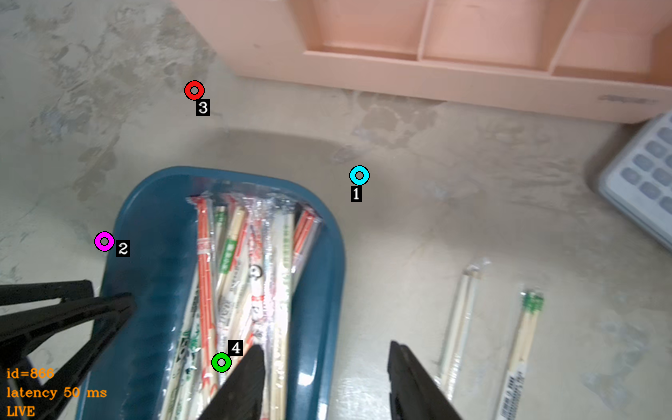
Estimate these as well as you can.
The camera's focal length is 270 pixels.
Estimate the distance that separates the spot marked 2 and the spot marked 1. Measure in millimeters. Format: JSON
{"answer_mm": 259}

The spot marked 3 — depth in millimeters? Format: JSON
{"answer_mm": 265}

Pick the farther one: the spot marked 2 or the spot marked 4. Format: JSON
{"answer": "spot marked 2"}

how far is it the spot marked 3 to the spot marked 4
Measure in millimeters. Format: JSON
{"answer_mm": 237}

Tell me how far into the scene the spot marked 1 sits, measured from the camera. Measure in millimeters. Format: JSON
{"answer_mm": 233}

